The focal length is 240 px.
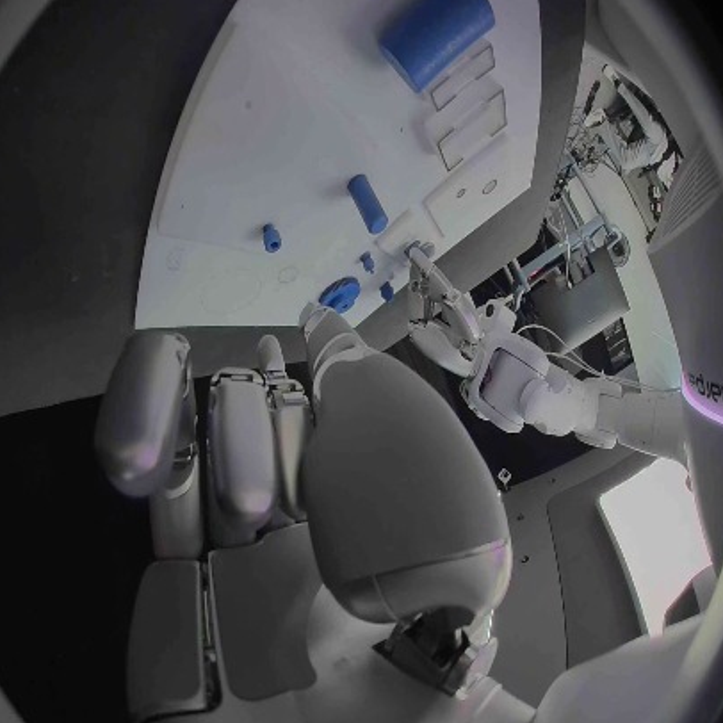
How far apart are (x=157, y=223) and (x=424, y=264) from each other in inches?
11.15

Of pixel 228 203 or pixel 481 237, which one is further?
pixel 481 237

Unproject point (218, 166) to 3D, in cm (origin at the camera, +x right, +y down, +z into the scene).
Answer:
(-7.4, -8.7, 9.9)

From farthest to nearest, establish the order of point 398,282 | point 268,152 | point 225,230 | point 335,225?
1. point 398,282
2. point 335,225
3. point 225,230
4. point 268,152

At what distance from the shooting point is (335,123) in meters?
0.12

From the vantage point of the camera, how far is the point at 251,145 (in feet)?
0.33

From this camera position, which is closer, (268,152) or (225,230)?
(268,152)

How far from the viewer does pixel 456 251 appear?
1.366 feet

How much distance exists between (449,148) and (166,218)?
20.7 cm

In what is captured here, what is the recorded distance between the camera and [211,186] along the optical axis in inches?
4.16

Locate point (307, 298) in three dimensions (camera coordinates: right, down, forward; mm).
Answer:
(-69, -66, 300)

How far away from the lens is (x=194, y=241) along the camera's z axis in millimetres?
128

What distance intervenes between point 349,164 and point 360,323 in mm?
361

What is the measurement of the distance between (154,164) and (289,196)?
0.295 feet

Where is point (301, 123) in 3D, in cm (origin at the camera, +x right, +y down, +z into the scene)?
(-2.9, -10.7, 10.7)

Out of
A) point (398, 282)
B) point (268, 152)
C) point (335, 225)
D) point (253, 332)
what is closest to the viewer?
point (268, 152)

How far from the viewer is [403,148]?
16.8 centimetres

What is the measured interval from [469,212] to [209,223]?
0.31 m

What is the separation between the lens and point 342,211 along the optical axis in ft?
0.61

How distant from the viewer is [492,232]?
409mm

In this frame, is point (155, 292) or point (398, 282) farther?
point (398, 282)

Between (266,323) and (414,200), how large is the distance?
21.6 centimetres

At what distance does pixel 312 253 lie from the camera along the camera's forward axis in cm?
21.4
